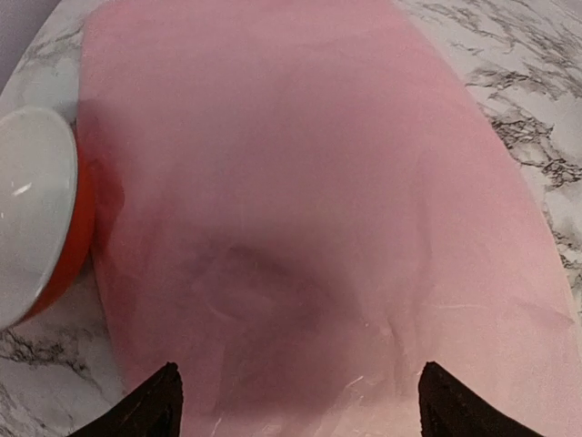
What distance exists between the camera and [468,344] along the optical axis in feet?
0.470

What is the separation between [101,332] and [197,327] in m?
0.059

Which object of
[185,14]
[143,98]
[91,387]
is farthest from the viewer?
[185,14]

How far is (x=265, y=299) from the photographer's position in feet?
0.485

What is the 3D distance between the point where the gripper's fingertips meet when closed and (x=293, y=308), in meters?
0.056

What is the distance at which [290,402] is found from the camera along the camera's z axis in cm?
13.4

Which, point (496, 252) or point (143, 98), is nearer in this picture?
point (496, 252)

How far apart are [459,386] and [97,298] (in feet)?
0.571

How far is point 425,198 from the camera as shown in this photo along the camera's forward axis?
164mm

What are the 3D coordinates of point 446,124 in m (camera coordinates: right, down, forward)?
(0.099, -0.066, 0.179)

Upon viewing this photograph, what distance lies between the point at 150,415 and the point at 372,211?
0.138m

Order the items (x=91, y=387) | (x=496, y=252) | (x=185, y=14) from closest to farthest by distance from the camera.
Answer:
(x=91, y=387) < (x=496, y=252) < (x=185, y=14)

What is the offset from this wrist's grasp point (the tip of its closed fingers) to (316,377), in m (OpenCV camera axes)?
(0.009, 0.022, 0.045)

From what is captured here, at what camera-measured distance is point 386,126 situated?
17.6 cm

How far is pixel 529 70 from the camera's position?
0.667 ft

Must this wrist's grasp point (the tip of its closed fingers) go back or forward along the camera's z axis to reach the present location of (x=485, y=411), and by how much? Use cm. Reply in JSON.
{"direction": "back", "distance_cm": 3.6}

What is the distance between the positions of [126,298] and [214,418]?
0.256 ft

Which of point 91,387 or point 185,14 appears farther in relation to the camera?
point 185,14

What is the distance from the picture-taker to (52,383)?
12.8 cm

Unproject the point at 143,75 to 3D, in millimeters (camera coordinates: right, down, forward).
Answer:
(-110, -107, 184)

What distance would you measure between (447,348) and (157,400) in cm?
14.1

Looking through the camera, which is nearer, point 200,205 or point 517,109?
point 200,205

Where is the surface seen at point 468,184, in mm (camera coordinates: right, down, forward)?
(106, -25, 168)

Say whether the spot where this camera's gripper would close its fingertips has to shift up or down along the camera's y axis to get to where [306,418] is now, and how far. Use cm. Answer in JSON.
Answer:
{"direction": "down", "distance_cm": 4.3}

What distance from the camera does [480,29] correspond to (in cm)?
21.4

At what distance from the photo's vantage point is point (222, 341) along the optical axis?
141 mm

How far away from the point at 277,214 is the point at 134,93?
13.6 cm
